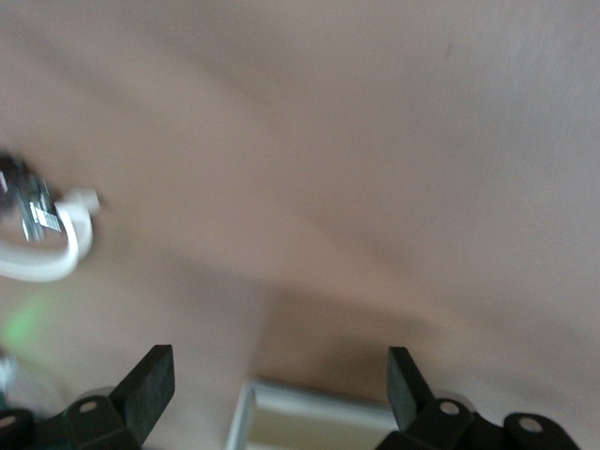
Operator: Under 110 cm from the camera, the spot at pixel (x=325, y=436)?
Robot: Yes
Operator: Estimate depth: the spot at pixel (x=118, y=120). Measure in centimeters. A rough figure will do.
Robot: 28 cm
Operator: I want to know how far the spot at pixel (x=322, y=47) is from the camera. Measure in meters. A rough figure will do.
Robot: 0.23 m
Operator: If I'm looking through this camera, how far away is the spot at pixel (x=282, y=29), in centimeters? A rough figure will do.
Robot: 22 cm
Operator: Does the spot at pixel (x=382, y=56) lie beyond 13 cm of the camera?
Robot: Yes
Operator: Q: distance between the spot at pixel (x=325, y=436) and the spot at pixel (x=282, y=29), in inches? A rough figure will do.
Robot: 20 in
